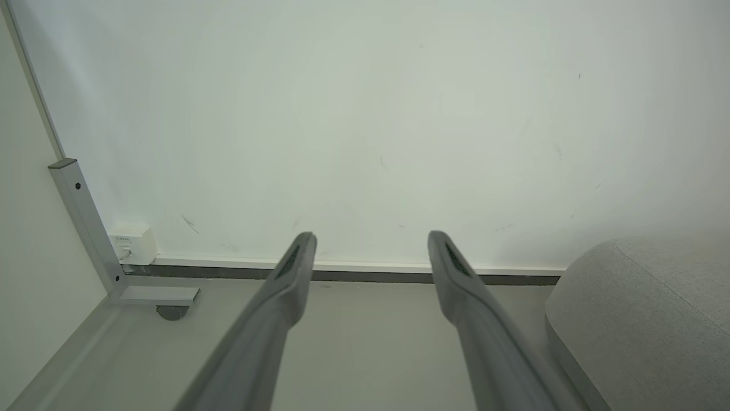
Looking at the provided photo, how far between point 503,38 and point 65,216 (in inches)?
35.70

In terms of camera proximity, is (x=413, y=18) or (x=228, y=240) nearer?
(x=413, y=18)

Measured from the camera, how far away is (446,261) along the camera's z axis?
91 millimetres

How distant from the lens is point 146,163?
2.032 feet

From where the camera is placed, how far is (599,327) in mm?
498

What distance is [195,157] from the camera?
0.620 m

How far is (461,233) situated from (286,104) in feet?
1.805

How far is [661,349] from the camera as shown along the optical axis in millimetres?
396

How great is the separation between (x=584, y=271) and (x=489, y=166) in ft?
0.994

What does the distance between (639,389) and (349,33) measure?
31.17 inches

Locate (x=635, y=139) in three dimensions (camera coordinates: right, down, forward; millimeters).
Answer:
(673, -198, 661)

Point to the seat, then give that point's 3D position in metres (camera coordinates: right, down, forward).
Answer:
(645, 309), at (0.458, 0.148, 0.432)

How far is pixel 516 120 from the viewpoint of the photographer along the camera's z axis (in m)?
0.625

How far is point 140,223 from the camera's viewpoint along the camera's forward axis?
0.690m

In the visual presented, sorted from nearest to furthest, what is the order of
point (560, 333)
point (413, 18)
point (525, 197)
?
point (413, 18)
point (560, 333)
point (525, 197)

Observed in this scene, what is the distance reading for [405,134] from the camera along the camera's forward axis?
626mm

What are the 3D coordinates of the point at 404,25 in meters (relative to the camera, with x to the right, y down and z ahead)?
(0.075, -0.370, 0.522)

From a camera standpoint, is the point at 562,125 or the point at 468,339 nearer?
the point at 468,339
